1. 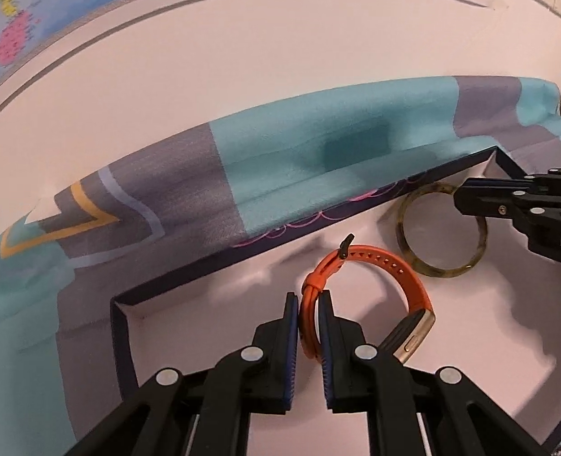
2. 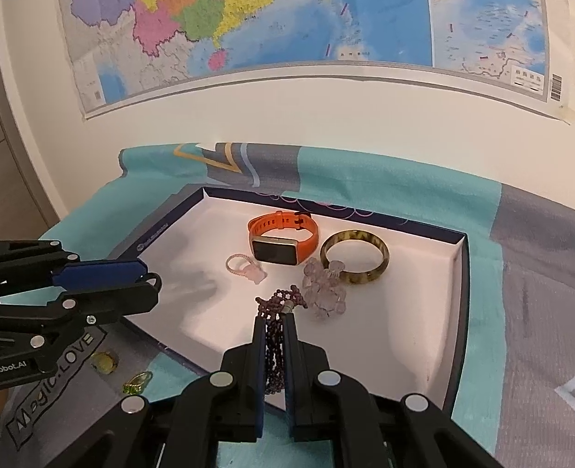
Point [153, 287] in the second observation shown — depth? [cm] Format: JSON {"answer_cm": 13.9}
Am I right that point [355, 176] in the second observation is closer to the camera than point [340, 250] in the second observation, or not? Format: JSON {"answer": false}
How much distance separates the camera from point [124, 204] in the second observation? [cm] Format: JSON {"answer_cm": 41.0}
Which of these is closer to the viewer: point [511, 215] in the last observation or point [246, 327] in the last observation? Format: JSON {"answer": "point [246, 327] in the last observation"}
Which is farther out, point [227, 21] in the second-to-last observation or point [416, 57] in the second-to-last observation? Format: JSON {"answer": "point [416, 57] in the second-to-last observation"}
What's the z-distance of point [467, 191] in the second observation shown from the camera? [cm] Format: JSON {"answer_cm": 26.9}
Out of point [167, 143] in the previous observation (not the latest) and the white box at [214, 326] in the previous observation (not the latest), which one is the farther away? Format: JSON {"answer": "point [167, 143] in the previous observation (not the latest)"}
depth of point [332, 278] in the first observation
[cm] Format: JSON {"answer_cm": 15.5}
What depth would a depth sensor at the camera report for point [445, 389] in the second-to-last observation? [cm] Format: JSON {"answer_cm": 5.1}
